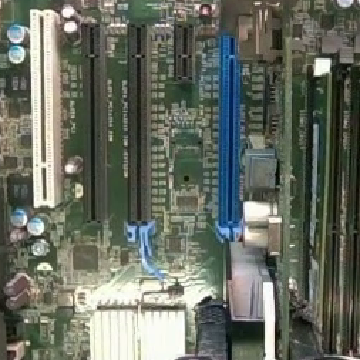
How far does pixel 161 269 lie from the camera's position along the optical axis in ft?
0.876

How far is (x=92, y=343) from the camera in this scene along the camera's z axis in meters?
0.270

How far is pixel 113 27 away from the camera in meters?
0.252

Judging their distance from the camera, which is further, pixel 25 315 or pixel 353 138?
pixel 25 315

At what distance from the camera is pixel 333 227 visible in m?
0.258

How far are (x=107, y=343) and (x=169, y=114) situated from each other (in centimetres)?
11.1

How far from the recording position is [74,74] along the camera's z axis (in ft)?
0.838

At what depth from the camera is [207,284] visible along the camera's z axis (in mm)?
267

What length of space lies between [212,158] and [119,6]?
0.266ft

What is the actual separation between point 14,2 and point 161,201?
112 millimetres

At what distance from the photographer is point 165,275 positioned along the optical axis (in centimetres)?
26.7

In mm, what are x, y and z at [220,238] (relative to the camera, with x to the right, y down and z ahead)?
(19, 27, 260)

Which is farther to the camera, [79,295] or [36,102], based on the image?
[79,295]

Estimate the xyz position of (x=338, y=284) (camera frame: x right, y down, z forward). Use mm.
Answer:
(75, 49, 262)

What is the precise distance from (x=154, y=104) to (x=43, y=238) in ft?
0.266

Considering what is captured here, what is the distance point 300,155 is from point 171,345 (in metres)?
0.107

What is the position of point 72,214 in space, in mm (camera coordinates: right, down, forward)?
(-50, 15, 265)

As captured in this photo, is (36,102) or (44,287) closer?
(36,102)

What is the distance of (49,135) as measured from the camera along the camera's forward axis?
24.9 cm

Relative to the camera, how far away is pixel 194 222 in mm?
263

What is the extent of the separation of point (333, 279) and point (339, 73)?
0.096 meters
